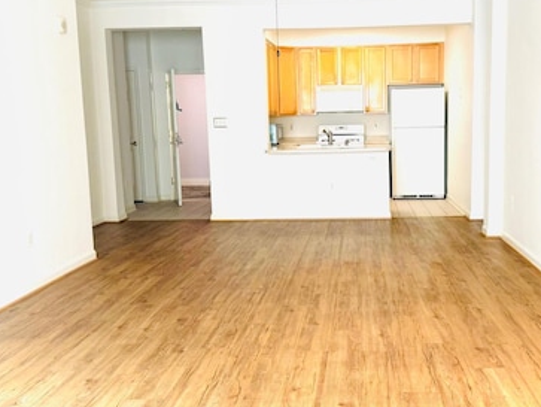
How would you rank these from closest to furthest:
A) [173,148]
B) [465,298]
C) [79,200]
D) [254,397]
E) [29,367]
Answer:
[254,397]
[29,367]
[465,298]
[79,200]
[173,148]

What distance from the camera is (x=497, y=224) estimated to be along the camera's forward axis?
5936mm

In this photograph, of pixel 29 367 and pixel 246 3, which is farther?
pixel 246 3

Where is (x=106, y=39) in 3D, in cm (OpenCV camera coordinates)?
(-192, -193, 740)

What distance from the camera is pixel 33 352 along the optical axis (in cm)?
341

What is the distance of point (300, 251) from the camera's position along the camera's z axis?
18.7ft

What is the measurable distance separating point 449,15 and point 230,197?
3.33 meters

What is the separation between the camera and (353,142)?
922cm

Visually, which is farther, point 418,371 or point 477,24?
point 477,24

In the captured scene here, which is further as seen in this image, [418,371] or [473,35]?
[473,35]

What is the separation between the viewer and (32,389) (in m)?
2.93

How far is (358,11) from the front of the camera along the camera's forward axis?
7.01 m

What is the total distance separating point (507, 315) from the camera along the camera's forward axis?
11.9ft

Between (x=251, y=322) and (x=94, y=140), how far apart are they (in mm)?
4577

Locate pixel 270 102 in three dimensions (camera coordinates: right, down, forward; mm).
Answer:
(11, -1295, 7833)

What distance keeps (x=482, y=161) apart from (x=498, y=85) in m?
1.11

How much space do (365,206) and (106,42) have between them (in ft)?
11.9

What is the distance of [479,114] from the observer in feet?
21.5

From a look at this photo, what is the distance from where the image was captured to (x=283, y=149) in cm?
753

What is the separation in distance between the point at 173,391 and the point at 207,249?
3.12 meters

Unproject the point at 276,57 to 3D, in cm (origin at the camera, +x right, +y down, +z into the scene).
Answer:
(9, -200, 840)

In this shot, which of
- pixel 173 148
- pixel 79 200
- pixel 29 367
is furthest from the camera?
pixel 173 148

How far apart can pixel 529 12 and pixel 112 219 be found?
5.32m
